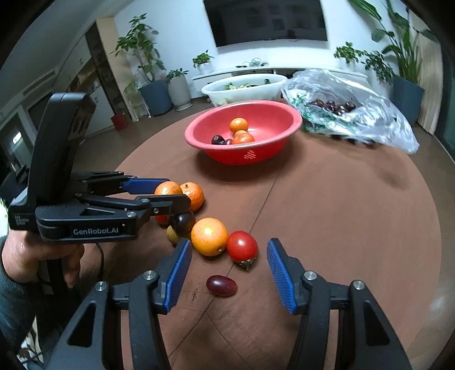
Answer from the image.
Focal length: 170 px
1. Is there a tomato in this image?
Yep
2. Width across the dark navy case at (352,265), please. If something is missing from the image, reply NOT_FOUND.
NOT_FOUND
